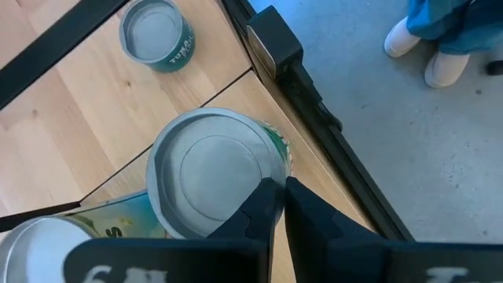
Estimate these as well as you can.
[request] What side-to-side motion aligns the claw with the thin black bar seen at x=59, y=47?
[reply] About 7.4 centimetres left, I think.
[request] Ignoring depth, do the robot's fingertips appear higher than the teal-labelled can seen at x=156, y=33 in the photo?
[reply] No.
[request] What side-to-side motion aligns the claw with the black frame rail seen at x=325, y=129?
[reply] About 5.8 centimetres right, I think.
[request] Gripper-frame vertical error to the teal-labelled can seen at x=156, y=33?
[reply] The up/down move of the end effector in its own frame that lines it up with the teal-labelled can seen at x=156, y=33 is 7.2 centimetres up.
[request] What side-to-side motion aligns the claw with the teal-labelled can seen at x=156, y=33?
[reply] About 10.4 centimetres left, I think.
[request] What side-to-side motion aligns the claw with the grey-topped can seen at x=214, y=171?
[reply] About 2.8 centimetres left, I think.
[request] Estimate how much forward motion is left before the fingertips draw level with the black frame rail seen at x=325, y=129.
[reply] The black frame rail seen at x=325, y=129 is 13.6 centimetres ahead.
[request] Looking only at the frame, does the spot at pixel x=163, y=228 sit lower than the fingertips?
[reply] Yes.
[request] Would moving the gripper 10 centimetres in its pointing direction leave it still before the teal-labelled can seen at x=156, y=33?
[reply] yes
